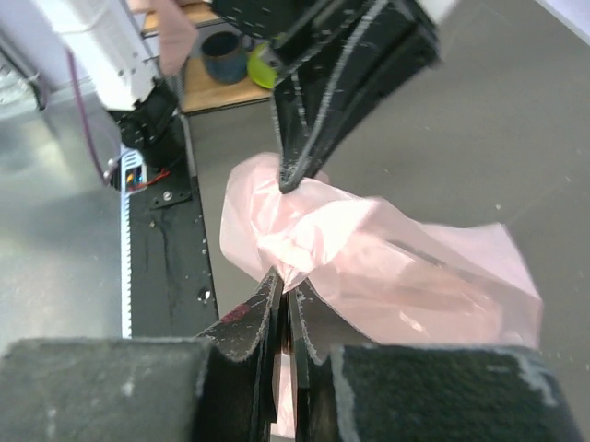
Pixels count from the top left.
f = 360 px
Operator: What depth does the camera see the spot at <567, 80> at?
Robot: 58.3 centimeters
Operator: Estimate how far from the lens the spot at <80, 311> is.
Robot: 49.4 centimeters
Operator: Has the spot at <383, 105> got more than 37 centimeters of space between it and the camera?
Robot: yes
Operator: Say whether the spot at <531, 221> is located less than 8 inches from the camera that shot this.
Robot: no
